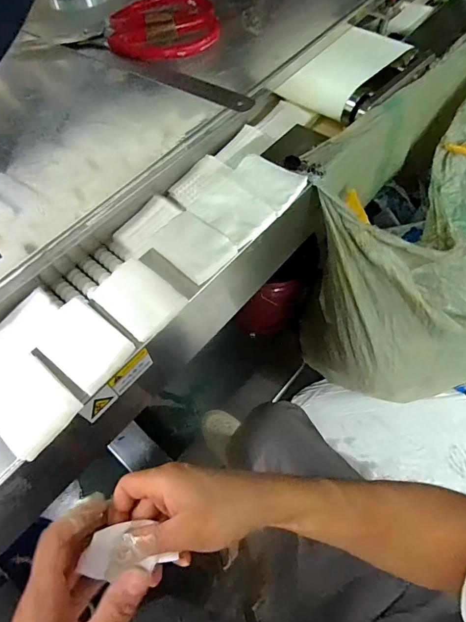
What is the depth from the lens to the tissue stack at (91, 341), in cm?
44.9
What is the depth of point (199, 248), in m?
0.498
